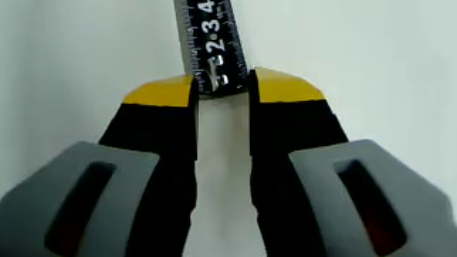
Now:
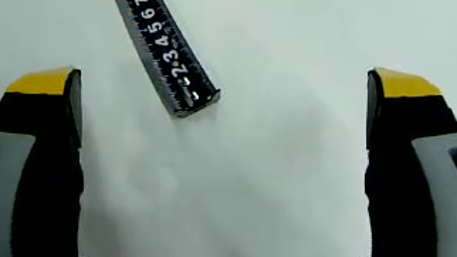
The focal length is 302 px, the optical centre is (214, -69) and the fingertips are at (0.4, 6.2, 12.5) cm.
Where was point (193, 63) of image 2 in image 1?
[234, 41]
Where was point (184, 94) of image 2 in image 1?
[211, 75]
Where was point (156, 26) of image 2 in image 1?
out of view
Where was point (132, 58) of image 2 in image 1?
[168, 17]
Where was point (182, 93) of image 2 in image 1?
[209, 73]
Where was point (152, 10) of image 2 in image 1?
out of view
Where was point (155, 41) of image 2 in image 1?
[198, 5]
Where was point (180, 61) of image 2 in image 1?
[220, 35]
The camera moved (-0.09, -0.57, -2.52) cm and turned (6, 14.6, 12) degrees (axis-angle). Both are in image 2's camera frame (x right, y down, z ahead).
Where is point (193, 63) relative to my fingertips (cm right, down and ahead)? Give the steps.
In image 1: (234, 41)
Lens distortion: too large to triangulate
Estimated depth ≈ 14.7 cm
Right of the camera ≈ -1.1 cm
Down from the camera ≈ 6.9 cm
From the fingertips = (right, down, depth) - fingertips = (-1.1, 6.9, 14.7) - (0.4, 6.2, 12.5) = (-1.5, 0.7, 2.2) cm
Between the fingers? no
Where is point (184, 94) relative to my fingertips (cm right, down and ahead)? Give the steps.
In image 1: (211, 75)
Lens distortion: too large to triangulate
Estimated depth ≈ 13.5 cm
Right of the camera ≈ -1.5 cm
Down from the camera ≈ 8.1 cm
From the fingertips = (right, down, depth) - fingertips = (-1.5, 8.1, 13.5) - (0.4, 6.2, 12.5) = (-1.9, 1.9, 1.0) cm
Between the fingers? no
